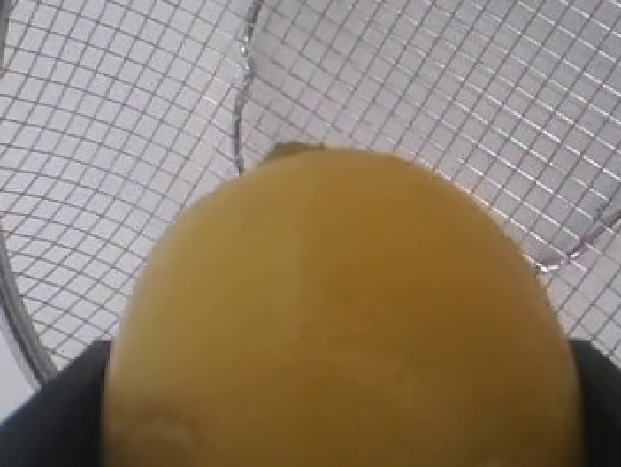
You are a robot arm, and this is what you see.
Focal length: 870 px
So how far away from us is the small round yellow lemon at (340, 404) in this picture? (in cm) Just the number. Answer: 8.5
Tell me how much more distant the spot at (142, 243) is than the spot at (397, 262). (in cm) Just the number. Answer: 18.7
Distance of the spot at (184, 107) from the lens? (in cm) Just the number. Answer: 26.2
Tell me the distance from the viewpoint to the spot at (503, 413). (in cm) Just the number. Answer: 8.8
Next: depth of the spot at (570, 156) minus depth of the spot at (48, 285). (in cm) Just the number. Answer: -6.5
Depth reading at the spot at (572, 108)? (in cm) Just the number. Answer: 23.4
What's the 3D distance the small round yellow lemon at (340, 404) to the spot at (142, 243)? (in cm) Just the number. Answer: 20.1
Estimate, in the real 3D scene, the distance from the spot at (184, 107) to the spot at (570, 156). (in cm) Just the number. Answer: 11.3
